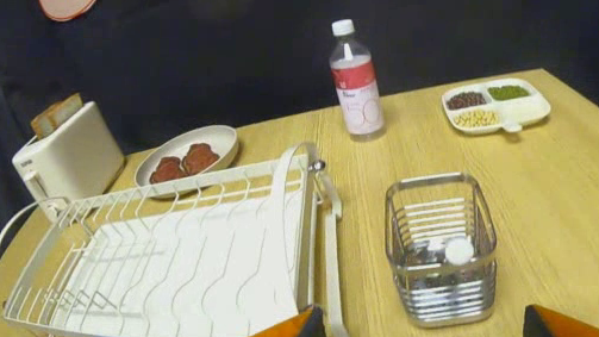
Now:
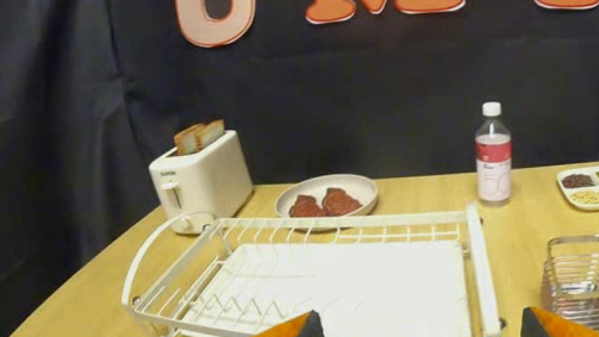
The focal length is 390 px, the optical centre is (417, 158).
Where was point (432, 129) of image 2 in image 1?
[300, 62]
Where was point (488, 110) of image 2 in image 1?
[339, 29]
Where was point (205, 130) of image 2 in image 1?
[59, 108]
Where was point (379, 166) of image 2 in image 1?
[246, 111]
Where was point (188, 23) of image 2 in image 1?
[47, 1]
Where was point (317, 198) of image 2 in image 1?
[179, 158]
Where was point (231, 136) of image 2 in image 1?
[88, 108]
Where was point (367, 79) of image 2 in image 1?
[221, 20]
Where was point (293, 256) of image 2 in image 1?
[146, 231]
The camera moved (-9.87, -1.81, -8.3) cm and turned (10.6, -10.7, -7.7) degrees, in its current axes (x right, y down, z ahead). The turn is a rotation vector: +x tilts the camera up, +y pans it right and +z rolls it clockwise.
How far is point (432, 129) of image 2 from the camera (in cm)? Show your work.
In image 1: (300, 62)
Lens distortion: too large to triangulate
Depth by eye: about 82.2 cm
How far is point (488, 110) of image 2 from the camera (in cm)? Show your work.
In image 1: (339, 29)
Lens distortion: too large to triangulate
Depth by eye: about 59.1 cm
